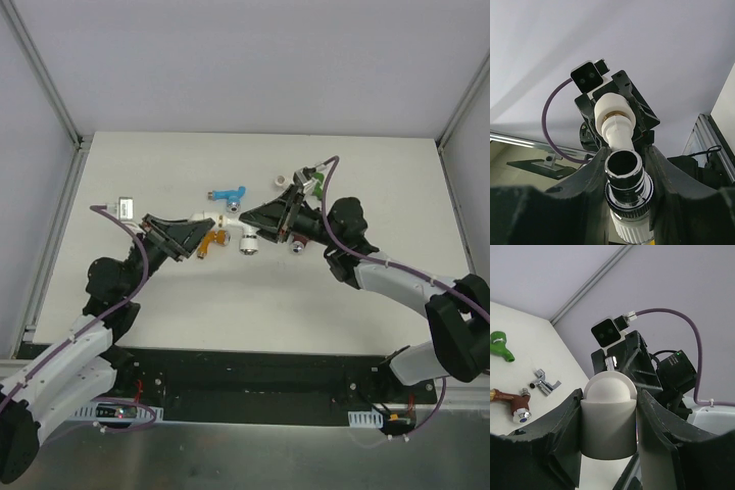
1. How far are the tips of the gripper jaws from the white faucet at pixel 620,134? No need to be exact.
22 millimeters
